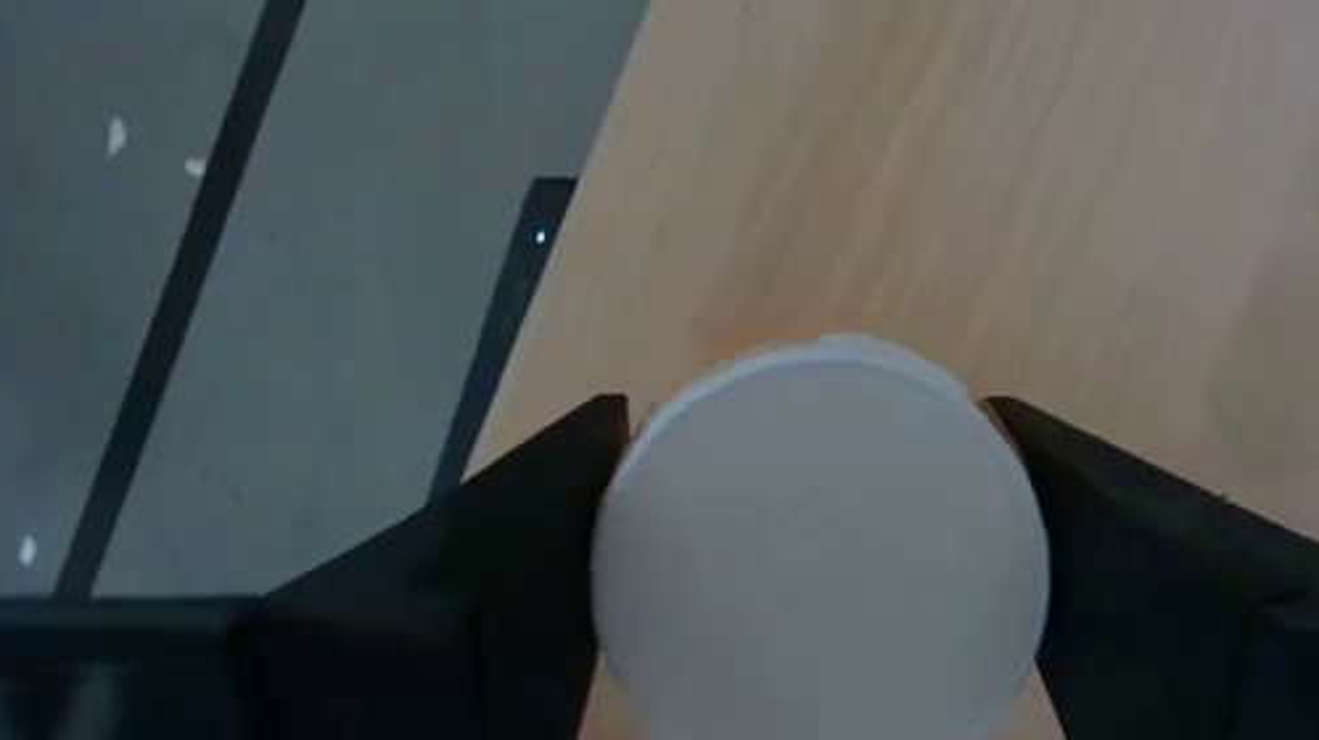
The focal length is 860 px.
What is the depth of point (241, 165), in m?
1.15
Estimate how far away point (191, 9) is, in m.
1.16
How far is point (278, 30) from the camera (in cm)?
113.5
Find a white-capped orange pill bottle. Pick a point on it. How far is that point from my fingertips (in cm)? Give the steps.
Where the fingertips would meet: pixel (820, 443), depth ≈ 11.0 cm
White-capped orange pill bottle: pixel (820, 543), depth ≈ 8.2 cm
Forward = object depth - fingertip depth = 8.2 - 11.0 = -2.8 cm
Right of the fingertips ≈ -0.2 cm
Down from the fingertips ≈ 0.5 cm
Distance = sqrt(forward^2 + right^2 + down^2) = sqrt((-2.8)^2 + (-0.2)^2 + 0.5^2) = 2.9 cm
